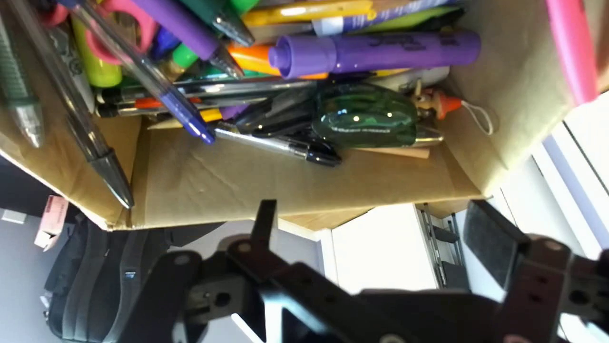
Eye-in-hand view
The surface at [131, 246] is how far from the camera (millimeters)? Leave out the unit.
1274
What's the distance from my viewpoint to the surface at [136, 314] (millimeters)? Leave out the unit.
86
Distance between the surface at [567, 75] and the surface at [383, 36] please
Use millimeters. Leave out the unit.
75
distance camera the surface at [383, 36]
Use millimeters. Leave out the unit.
164
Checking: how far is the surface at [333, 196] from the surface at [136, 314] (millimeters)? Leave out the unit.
137
